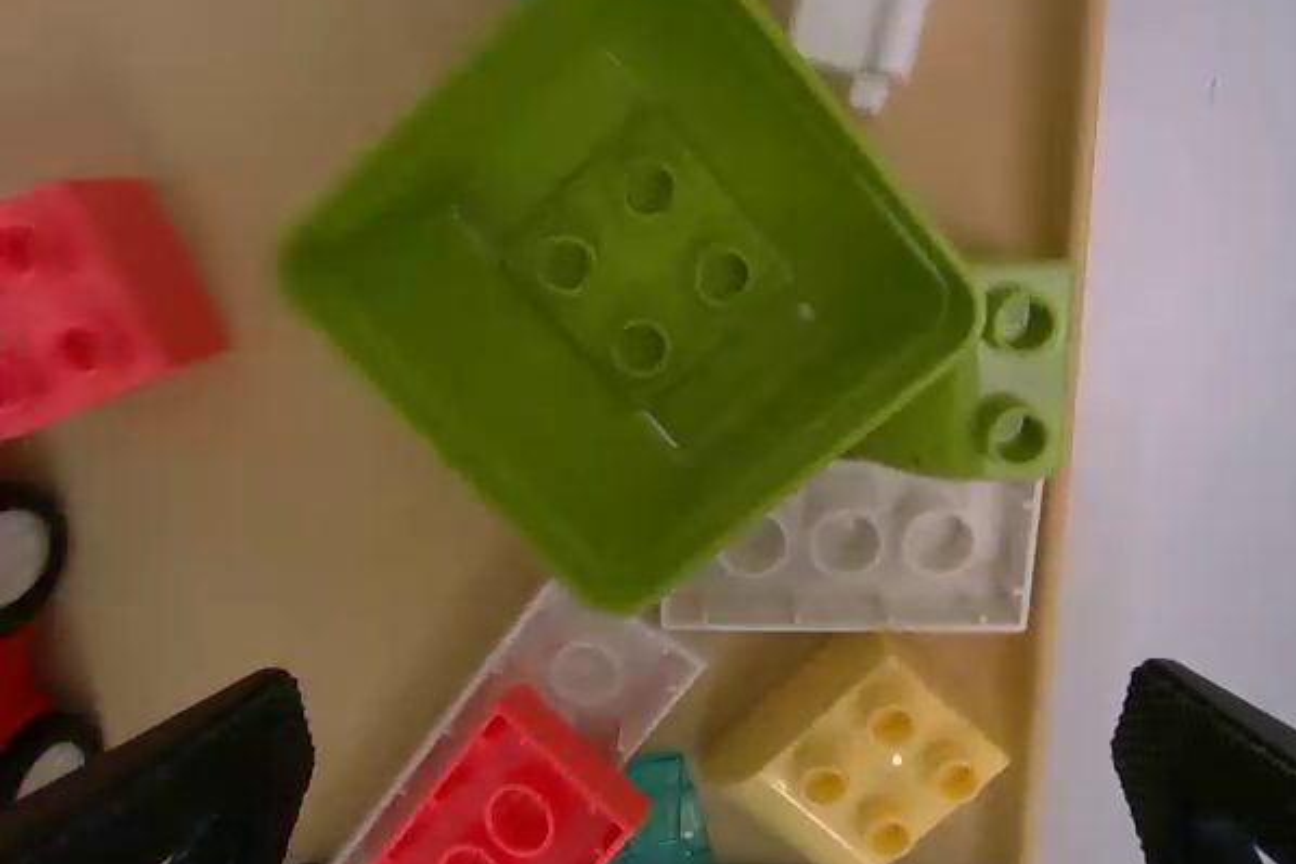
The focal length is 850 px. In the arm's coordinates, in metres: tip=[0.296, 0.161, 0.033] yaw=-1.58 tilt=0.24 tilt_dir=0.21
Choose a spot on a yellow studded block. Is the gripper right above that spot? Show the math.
Yellow studded block: pixel (850, 761)
Spot straight below the gripper: (729, 549)
Offset right in the image ≈ 0.020 m
Offset up in the image ≈ -0.037 m
Image right, in the arm's axes = (cos(yaw), sin(yaw)) = (cos(-1.58), sin(-1.58)) = (-0.009, -1.000)
Image up, in the arm's axes = (-sin(yaw), cos(yaw)) = (1.000, -0.009)
Move = offset right · image right + offset up · image up = 0.020 · (-0.009, -1.000) + (-0.037) · (1.000, -0.009) = (-0.037, -0.020) m
Target = tip + move = (0.296, 0.161) + (-0.037, -0.020) = (0.259, 0.141) m
Length of the move = √((-0.037)² + (-0.020)²) = 0.042 m
Lined up (within 0.02 m)? 0.042 ≥ 0.02, so no
